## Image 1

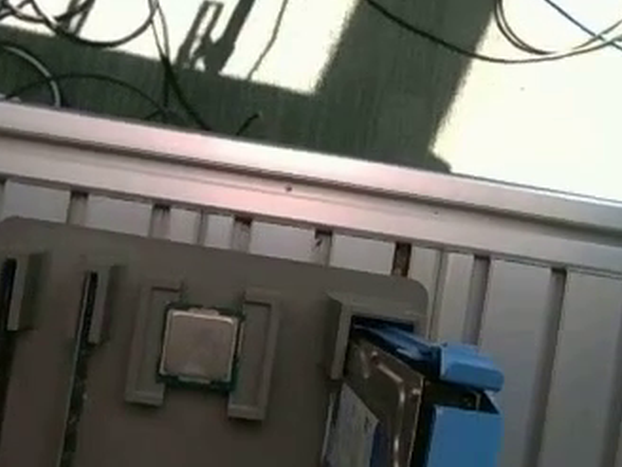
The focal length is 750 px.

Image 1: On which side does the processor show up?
Left.

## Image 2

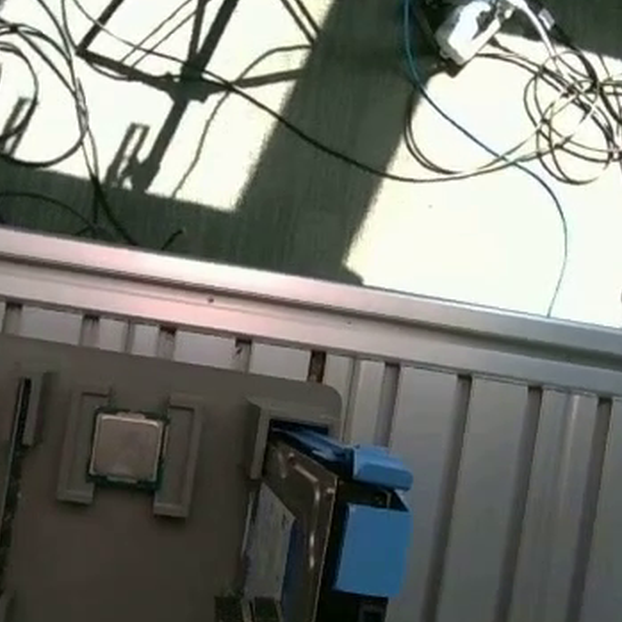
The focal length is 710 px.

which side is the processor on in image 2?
Left.

